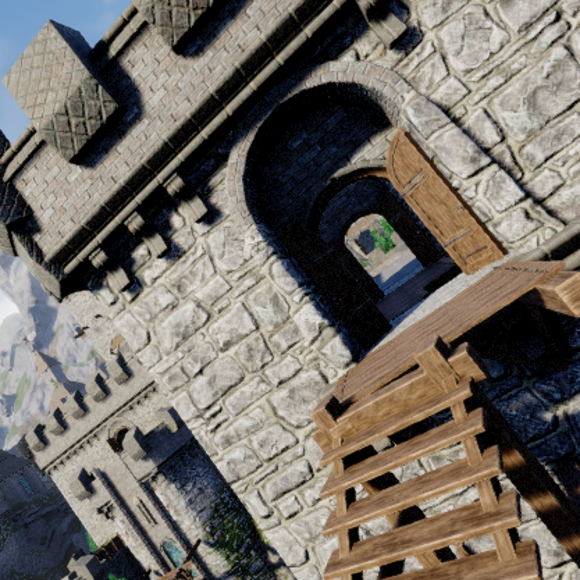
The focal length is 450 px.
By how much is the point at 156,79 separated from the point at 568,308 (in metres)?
6.67

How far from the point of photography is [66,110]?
717cm

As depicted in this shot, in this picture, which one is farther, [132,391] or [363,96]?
[132,391]

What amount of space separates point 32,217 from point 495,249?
319 inches

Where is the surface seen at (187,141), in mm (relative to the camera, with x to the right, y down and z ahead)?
(-1760, -2474, 7438)

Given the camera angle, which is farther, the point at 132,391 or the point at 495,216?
the point at 132,391

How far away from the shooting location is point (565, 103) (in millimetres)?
6822

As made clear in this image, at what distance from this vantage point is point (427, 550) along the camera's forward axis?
3.51 metres

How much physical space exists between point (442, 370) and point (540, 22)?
5.37 m

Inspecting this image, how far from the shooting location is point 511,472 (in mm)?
4489

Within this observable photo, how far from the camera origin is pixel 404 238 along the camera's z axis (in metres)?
15.3

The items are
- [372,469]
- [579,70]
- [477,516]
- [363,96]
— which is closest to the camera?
[477,516]

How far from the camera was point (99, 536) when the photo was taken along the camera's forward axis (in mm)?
39742

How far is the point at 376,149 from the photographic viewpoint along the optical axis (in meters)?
8.35

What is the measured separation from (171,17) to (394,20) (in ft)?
10.9

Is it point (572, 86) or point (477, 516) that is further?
point (572, 86)

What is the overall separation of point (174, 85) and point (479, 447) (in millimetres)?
6751

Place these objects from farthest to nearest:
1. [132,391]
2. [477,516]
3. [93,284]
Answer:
[132,391]
[93,284]
[477,516]

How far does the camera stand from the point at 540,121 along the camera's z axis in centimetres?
689

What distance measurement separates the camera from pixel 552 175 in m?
6.90

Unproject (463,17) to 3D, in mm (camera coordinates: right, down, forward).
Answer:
(2435, -3892, 6974)

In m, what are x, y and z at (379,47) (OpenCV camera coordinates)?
(1.30, -3.66, 7.20)

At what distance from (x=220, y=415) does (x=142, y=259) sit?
3257 millimetres
